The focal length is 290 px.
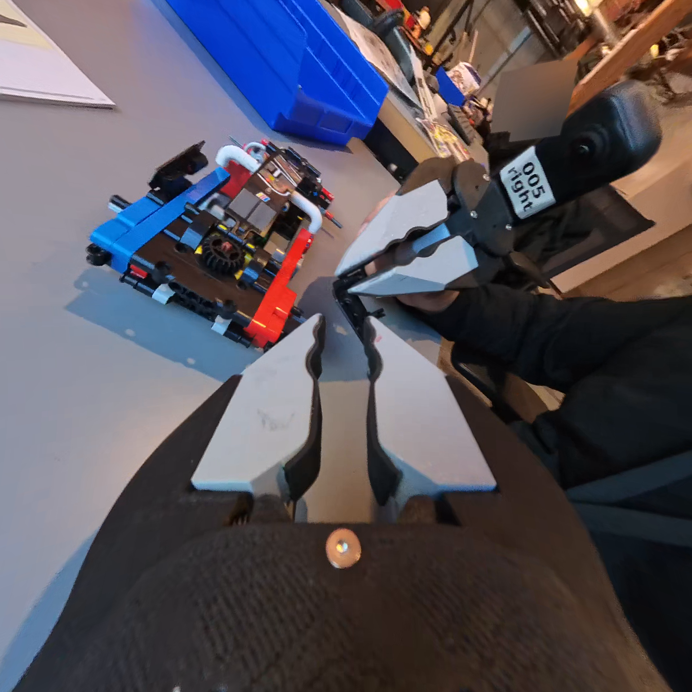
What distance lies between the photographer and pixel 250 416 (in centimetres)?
7.9

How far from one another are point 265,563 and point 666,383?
1.093ft

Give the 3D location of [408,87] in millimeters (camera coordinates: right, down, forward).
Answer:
(133, -554, 623)

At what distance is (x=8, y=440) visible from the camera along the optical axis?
0.360 ft

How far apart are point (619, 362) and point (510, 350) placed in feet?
0.376

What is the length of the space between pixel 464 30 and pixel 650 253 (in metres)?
4.450

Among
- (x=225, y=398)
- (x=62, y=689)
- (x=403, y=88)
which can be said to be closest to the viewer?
(x=62, y=689)

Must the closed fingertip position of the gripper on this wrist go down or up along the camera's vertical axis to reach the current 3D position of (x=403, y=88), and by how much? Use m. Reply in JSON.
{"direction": "up", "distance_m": 0.518}

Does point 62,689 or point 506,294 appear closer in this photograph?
point 62,689

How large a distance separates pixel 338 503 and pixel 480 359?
32.9 cm

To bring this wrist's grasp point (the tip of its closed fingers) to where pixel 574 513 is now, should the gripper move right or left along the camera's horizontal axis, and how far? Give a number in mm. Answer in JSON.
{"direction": "right", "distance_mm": 46}

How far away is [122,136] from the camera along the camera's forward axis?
0.216m

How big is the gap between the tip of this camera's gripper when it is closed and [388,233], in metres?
0.054

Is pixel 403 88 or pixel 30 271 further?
pixel 403 88

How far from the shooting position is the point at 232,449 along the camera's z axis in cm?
7.1

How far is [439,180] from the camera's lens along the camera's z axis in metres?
0.192

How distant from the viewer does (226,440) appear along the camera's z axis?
73 mm

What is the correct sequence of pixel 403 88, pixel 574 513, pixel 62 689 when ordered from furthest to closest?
pixel 403 88 → pixel 574 513 → pixel 62 689

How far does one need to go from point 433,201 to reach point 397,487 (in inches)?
6.97

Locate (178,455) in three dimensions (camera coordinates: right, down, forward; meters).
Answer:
(-0.040, 0.026, 0.069)

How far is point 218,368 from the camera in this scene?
17.4cm

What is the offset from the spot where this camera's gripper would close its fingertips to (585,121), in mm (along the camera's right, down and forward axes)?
(131, -108, 6)

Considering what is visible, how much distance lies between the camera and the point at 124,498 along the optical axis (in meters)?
0.061

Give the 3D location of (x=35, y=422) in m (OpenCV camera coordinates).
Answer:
(-0.125, 0.031, 0.116)

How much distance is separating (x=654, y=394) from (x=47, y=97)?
496mm

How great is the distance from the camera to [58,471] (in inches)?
4.48

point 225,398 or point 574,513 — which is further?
point 225,398
